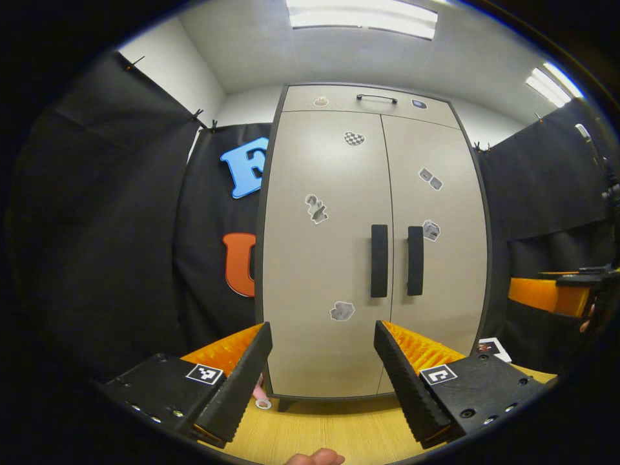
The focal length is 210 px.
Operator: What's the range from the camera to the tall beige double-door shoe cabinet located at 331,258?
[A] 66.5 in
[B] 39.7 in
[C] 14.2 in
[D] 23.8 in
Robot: C
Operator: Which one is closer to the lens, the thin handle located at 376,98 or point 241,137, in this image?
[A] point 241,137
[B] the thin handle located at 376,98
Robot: B
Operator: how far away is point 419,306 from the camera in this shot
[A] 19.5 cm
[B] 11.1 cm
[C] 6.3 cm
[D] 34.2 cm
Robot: D
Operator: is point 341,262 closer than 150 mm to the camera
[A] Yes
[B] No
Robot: B
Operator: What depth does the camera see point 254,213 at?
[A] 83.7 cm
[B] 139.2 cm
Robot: A
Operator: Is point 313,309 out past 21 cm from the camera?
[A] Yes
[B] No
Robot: A
